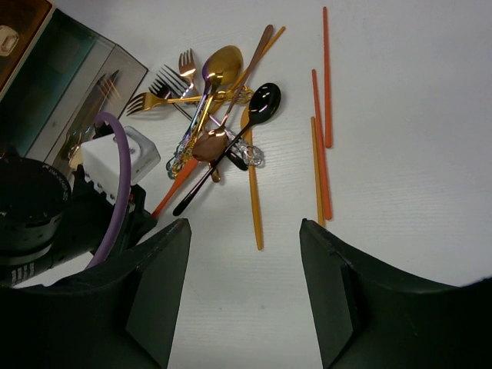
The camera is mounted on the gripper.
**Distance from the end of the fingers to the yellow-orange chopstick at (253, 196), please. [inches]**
8.9

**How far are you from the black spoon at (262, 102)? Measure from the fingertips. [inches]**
10.0

